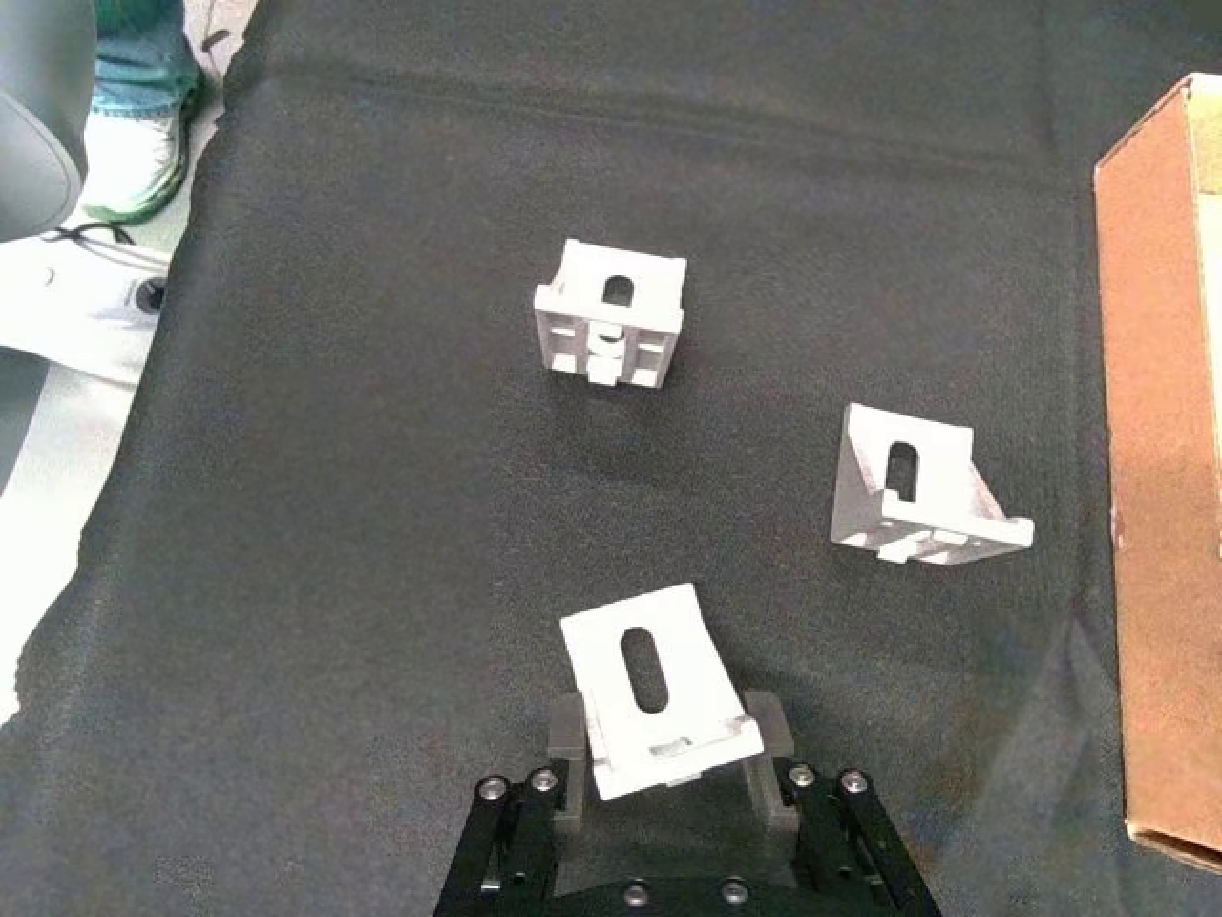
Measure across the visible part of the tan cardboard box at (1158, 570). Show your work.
Physical size ≈ 20.0 cm
Edge pixels: (1158, 104), (1158, 849)
Apparent size = 849 - 104 = 745 px
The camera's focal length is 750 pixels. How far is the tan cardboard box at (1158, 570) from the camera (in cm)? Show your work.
Distance = focal length × physical size / apparent size = 750 × 20.0 / 745 = 20.1 cm
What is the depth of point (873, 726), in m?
0.194
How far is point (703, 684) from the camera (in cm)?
15.7
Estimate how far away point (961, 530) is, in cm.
16.8
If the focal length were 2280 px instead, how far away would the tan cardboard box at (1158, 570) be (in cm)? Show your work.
Distance = focal length × physical size / apparent size = 2280 × 20.0 / 745 = 61.2 cm
